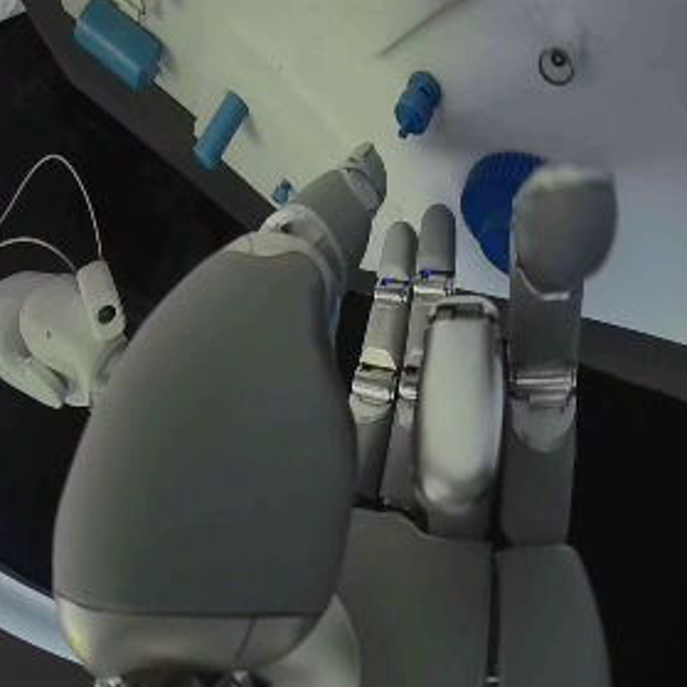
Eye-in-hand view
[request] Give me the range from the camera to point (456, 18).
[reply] 8.1cm
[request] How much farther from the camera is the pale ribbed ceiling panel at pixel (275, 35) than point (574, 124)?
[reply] The camera can't see the pale ribbed ceiling panel from here.
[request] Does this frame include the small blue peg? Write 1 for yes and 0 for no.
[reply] 1
